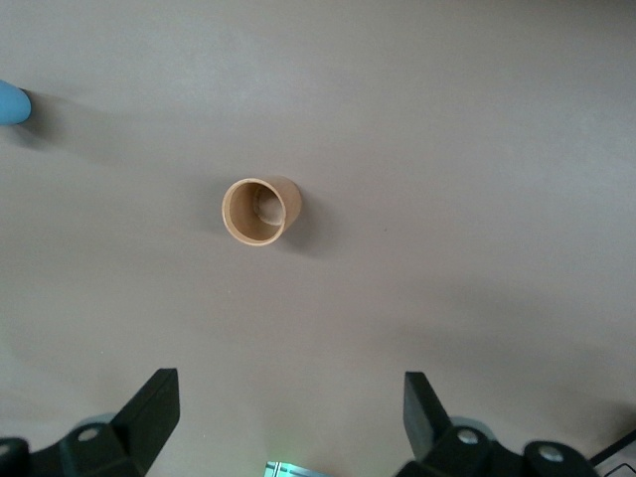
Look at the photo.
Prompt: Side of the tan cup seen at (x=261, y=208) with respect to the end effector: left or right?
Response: left

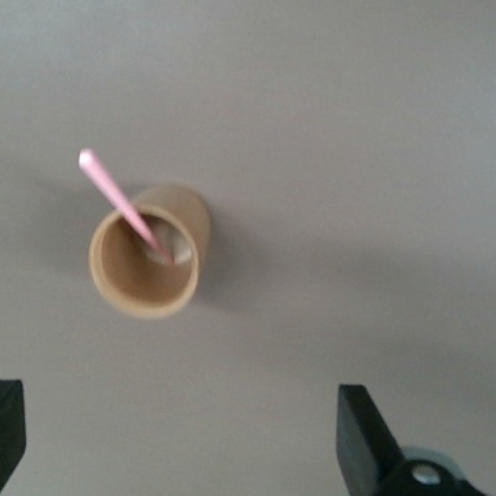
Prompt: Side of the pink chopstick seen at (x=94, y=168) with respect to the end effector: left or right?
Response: left

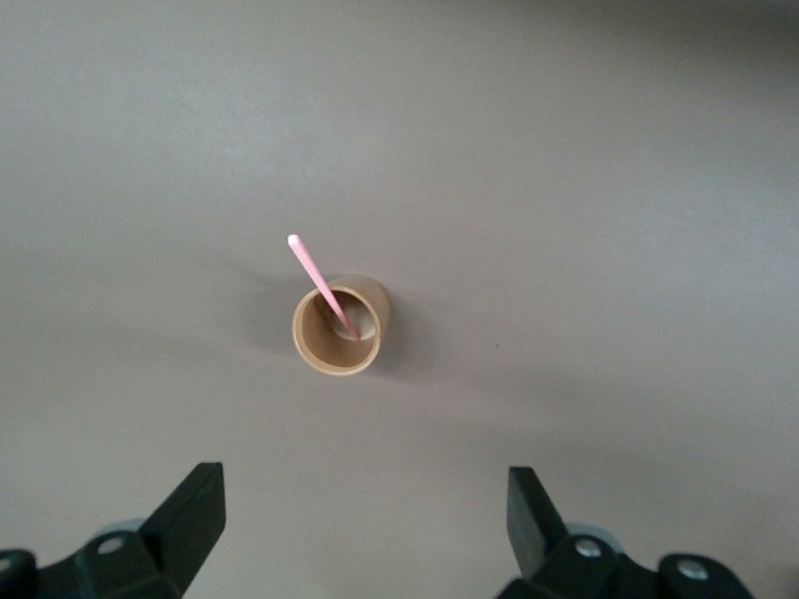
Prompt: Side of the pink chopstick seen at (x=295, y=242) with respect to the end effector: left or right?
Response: left

